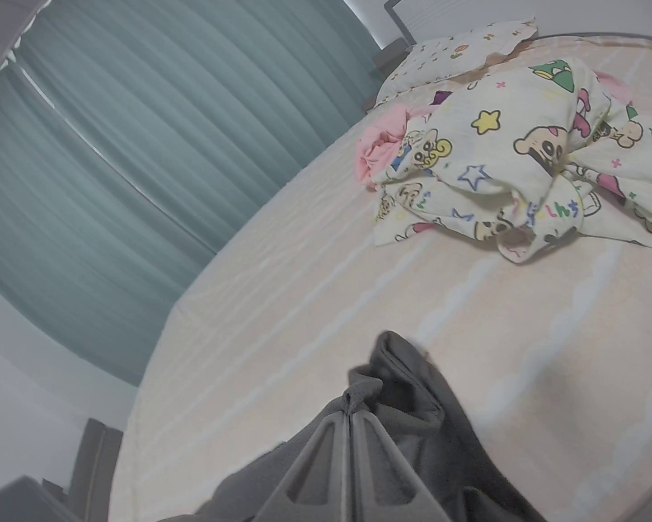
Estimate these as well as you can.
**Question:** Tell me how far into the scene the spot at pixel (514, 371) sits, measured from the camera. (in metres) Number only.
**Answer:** 0.104

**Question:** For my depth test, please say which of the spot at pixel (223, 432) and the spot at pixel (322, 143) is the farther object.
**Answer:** spot at pixel (322, 143)

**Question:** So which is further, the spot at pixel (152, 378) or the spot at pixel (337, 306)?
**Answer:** spot at pixel (152, 378)

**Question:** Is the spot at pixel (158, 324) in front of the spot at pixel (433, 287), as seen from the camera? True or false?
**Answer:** False

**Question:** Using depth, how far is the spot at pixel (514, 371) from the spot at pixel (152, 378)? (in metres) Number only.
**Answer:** 0.980

